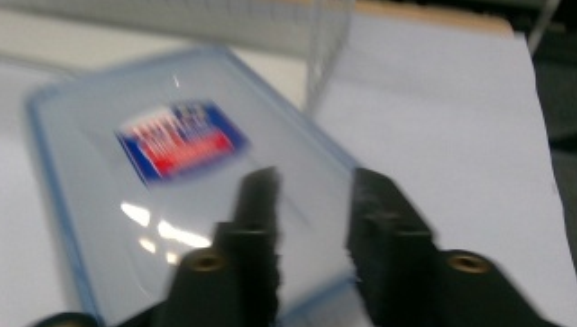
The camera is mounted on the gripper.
What's the depth of the point at [109, 246] in this frame? Answer: 14.5cm, roughly.
Estimate how far from the lens the point at [341, 91] is. Answer: 34.6cm or so.
Please give distance of the point at [109, 246] from the point at [341, 91]. Answer: Just about 25.0cm.
